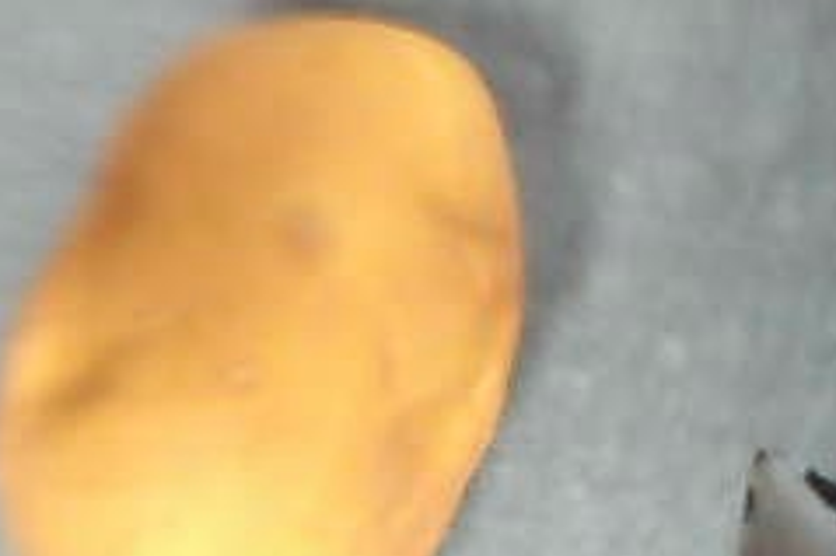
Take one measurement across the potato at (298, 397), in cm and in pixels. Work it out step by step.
True span: about 6.0 cm
Edges: (37, 276), (471, 478)
Span in pixels = sqrt((471 - 37)^2 + (478 - 276)^2) = 479 px
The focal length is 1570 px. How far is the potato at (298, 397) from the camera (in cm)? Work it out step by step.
Distance from the camera = focal length * true span / span in pixels = 1570 * 6.0 / 479 = 19.7 cm
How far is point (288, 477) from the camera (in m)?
0.181
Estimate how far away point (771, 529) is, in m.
0.127
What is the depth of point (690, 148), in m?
0.233
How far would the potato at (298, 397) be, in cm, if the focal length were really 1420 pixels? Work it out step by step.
Distance from the camera = focal length * true span / span in pixels = 1420 * 6.0 / 479 = 17.8 cm
